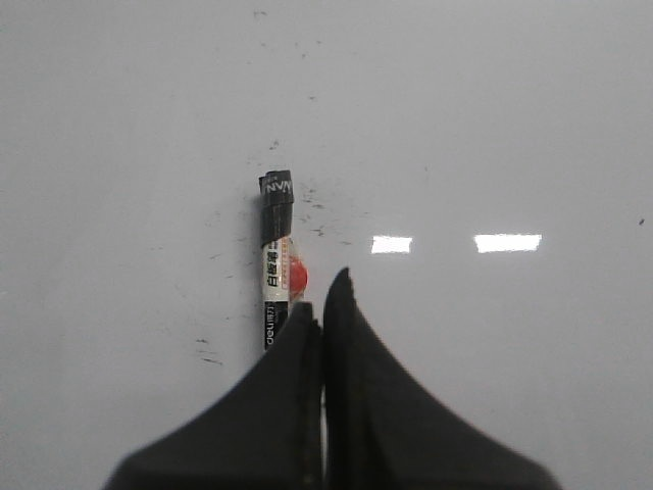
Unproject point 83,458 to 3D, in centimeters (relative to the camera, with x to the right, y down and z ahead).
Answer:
(-14.5, 14.0, 29.9)

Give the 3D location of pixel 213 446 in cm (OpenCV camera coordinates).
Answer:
(-1.4, 2.8, 6.2)

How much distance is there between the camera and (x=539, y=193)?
0.335m

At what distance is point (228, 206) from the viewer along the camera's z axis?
0.333 metres

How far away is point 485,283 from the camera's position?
0.319m

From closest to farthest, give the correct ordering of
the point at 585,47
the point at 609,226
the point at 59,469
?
the point at 59,469 → the point at 609,226 → the point at 585,47

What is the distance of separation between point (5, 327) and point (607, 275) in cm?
37.7

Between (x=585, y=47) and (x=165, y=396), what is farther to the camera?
(x=585, y=47)

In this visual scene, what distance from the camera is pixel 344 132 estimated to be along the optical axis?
34.8 cm

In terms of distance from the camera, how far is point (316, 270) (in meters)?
0.324

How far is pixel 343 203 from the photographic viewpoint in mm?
335

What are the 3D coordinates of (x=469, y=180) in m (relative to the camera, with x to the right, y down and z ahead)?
(0.096, -0.028, 0.338)

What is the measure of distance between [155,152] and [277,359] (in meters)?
0.284

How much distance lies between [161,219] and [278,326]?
0.361ft

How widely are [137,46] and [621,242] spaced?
1.174 feet

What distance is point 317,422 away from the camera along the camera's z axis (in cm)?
8.1

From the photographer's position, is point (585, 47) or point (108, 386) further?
point (585, 47)

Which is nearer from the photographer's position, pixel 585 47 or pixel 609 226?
pixel 609 226

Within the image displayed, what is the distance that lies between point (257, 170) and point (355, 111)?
0.264ft

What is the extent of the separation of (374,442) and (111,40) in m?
0.376

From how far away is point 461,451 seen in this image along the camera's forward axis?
0.063m

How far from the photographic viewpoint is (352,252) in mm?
326

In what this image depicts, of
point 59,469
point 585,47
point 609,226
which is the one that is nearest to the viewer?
point 59,469
